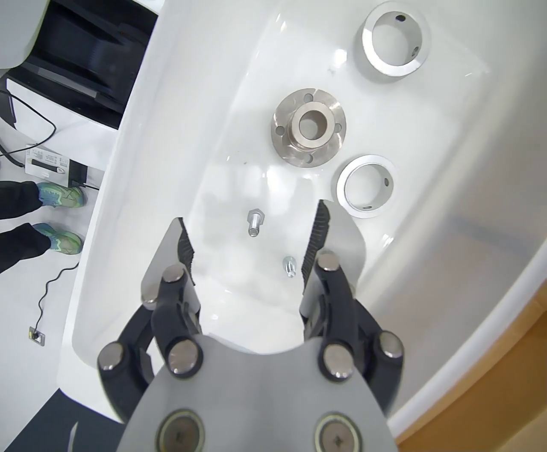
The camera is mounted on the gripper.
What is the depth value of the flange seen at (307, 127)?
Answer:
About 0.152 m.
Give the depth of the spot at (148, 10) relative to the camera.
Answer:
About 0.405 m.
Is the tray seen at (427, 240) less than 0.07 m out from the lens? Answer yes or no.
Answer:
No.
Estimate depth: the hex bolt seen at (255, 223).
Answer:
About 0.174 m.
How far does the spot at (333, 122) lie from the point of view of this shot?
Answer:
About 0.139 m.
